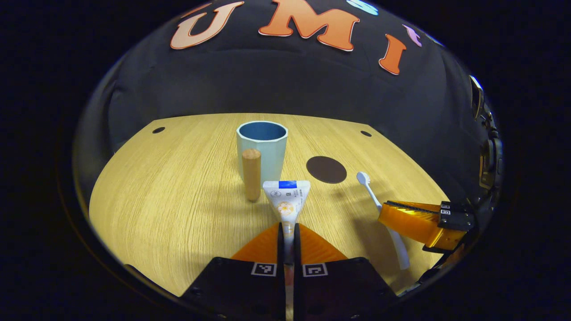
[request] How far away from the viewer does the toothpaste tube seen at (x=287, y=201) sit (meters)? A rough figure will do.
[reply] 0.15 m.
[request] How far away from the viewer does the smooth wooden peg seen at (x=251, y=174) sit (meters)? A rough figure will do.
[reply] 0.19 m.
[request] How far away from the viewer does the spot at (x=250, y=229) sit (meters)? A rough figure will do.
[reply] 0.19 m.
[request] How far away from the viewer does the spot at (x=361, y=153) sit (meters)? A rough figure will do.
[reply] 0.43 m.
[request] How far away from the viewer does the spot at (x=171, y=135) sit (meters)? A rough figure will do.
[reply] 0.39 m.
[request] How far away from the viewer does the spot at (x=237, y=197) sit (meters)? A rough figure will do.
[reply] 0.24 m.
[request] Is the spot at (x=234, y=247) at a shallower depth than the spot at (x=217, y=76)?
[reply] Yes.
